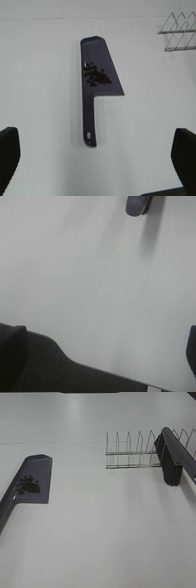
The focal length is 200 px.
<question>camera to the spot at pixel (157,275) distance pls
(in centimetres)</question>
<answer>37.4 cm</answer>
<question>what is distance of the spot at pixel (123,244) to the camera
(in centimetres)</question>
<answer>40.5 cm</answer>
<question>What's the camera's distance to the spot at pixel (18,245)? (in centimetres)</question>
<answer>40.3 cm</answer>
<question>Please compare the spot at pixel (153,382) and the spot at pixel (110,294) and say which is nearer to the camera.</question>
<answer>the spot at pixel (153,382)</answer>
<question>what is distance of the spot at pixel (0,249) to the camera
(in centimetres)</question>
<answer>39.9 cm</answer>
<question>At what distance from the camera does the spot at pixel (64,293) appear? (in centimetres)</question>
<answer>35.9 cm</answer>
